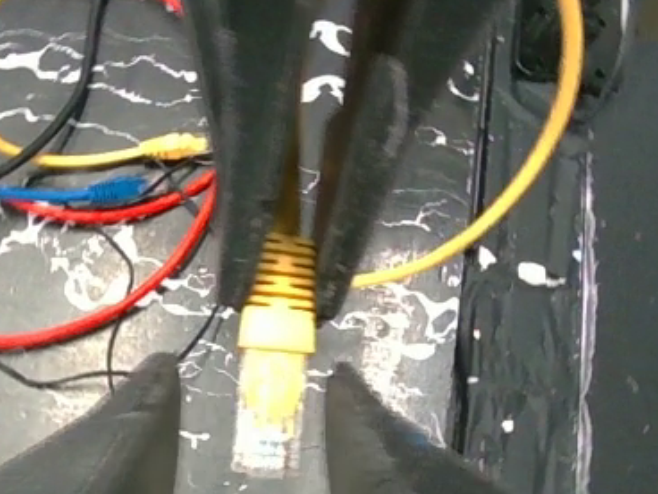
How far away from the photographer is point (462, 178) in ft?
1.553

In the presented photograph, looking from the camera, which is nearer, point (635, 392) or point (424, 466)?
point (424, 466)

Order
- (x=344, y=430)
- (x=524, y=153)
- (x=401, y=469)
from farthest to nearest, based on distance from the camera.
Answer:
(x=524, y=153), (x=344, y=430), (x=401, y=469)

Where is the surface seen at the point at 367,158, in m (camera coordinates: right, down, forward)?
(0.006, -0.014, 0.124)

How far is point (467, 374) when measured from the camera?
433mm

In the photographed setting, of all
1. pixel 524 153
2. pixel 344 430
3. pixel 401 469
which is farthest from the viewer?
pixel 524 153

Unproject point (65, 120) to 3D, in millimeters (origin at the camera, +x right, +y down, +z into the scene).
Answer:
(-151, -72, 435)

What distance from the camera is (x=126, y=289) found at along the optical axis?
412 millimetres

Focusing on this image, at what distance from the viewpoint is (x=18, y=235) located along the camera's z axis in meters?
0.413

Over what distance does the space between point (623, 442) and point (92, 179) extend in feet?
1.073

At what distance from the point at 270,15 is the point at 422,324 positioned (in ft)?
1.124

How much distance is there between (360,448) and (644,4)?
1.753 feet

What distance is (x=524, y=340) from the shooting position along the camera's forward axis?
0.445 m

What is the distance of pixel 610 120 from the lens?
0.507 m

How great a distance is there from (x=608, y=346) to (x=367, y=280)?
144 mm

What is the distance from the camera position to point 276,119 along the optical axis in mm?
117

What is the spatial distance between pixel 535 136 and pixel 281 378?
39.7 centimetres

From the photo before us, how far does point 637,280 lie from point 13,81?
15.15 inches

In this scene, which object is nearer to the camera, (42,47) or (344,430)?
(344,430)

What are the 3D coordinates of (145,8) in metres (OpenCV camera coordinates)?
(-0.115, -0.149, 0.479)

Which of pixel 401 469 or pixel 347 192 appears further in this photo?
pixel 347 192

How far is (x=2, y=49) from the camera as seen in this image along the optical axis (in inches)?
17.81

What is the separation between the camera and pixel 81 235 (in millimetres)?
419
